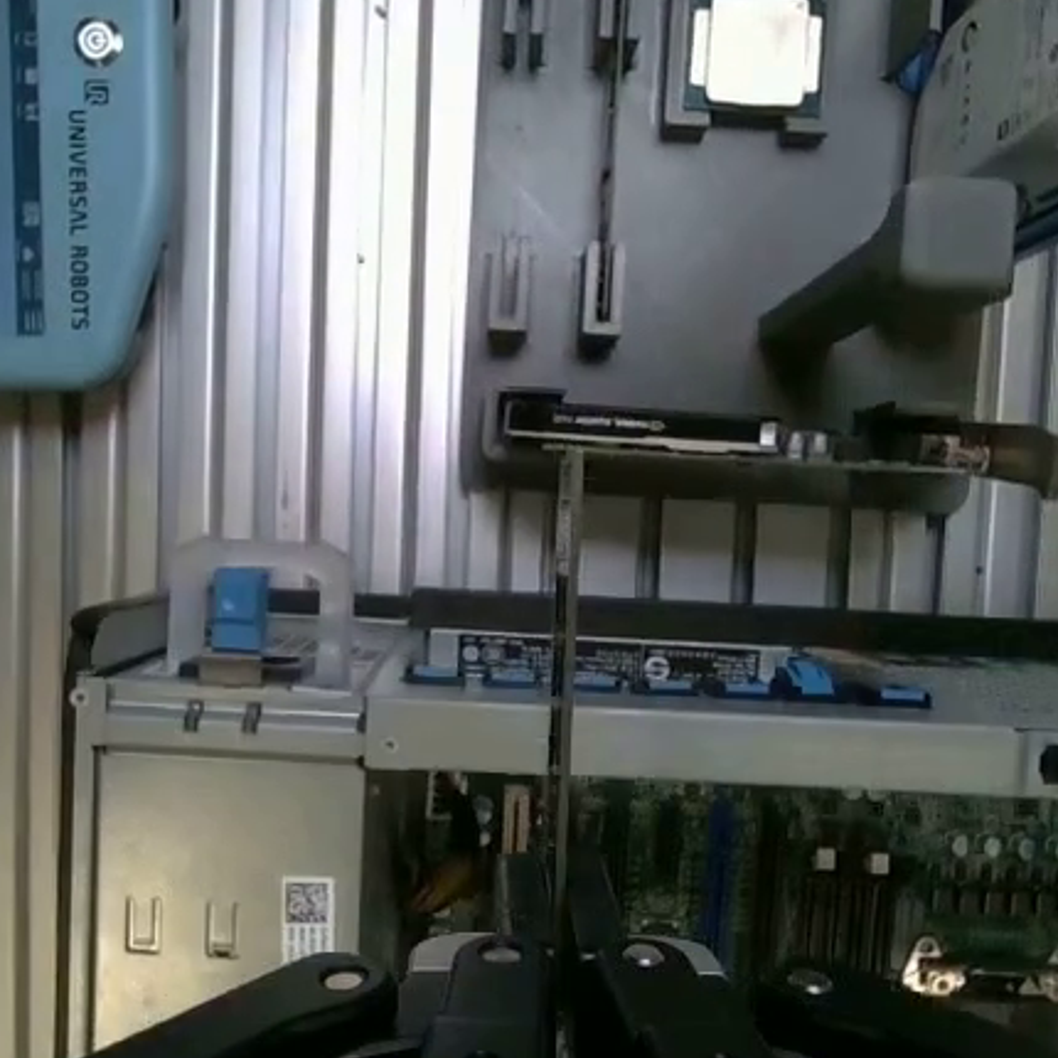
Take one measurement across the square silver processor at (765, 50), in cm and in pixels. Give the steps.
Real size ≈ 4.9 cm
Endpoints: (693, 45), (821, 54)
Size in pixels = √((821 − 693)² + (54 − 45)²) = 128 px
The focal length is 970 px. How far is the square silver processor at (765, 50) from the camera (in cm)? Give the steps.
Depth = focal length × real size ÷ size in pixels = 970 × 4.9 ÷ 128 = 37.1 cm
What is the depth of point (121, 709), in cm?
23.4
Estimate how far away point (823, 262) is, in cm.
38.5
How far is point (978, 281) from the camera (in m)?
0.251
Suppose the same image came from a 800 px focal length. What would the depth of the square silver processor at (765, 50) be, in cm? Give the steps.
Depth = focal length × real size ÷ size in pixels = 800 × 4.9 ÷ 128 = 30.6 cm
